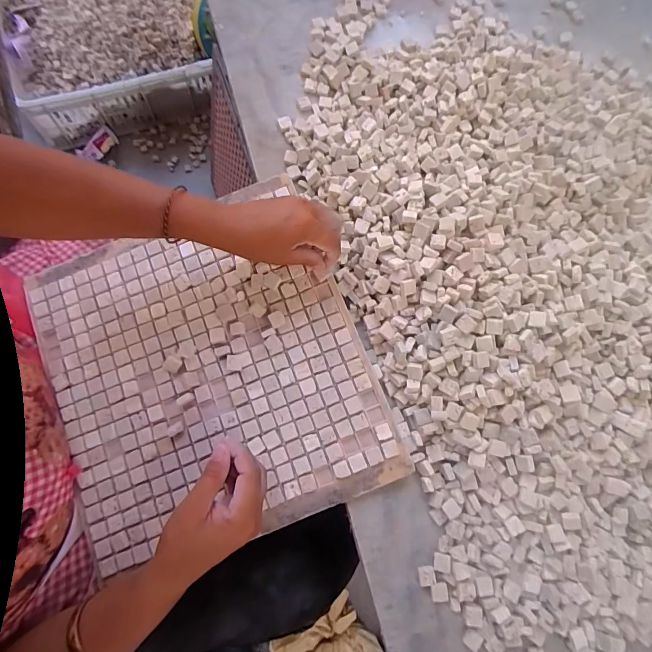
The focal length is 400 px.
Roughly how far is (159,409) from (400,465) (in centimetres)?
24.9

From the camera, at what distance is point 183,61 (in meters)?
0.962

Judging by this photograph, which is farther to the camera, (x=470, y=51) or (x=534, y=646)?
(x=470, y=51)

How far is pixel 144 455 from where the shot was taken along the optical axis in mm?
405

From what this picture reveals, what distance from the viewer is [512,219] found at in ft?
1.434

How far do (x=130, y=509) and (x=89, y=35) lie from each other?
101.5 centimetres

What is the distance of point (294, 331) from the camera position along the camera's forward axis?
0.425m

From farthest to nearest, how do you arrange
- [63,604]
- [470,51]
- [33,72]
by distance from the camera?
[33,72]
[470,51]
[63,604]

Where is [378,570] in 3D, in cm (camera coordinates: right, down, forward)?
(5.0, 23.1, 38.2)

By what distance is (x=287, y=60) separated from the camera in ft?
1.728

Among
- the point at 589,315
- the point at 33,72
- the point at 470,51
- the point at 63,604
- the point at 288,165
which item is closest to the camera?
the point at 63,604

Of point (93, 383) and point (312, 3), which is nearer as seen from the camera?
point (93, 383)

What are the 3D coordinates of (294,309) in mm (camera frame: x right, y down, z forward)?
(-33, -18, 431)

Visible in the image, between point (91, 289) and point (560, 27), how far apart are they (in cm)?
75.0

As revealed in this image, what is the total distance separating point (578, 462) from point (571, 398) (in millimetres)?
63

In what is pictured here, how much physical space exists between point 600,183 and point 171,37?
985mm

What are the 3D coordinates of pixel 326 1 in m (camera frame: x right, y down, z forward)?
(0.001, -0.448, 0.558)

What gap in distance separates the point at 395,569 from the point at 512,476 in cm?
14.4

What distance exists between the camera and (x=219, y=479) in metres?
0.334

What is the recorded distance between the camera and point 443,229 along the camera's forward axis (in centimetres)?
42.4

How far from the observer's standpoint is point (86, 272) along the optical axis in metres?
0.450

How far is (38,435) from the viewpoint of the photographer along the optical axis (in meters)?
0.369
